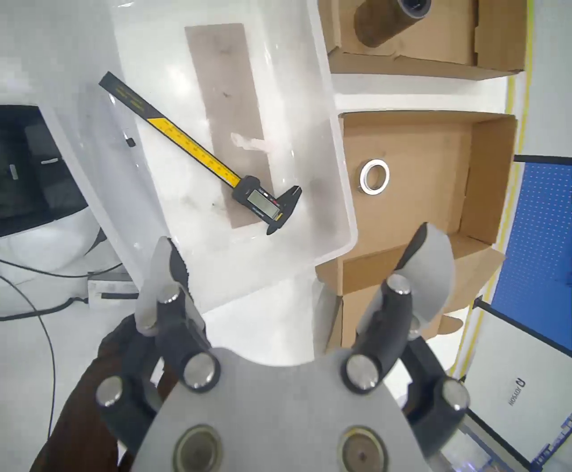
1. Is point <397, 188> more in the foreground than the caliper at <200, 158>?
No
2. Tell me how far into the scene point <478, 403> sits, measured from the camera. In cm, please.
217.2 cm
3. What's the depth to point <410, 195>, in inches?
13.6 in
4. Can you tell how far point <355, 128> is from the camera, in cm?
28.2 cm
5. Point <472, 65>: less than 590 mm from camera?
Yes
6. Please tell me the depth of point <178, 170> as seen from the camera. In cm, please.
23.2 cm
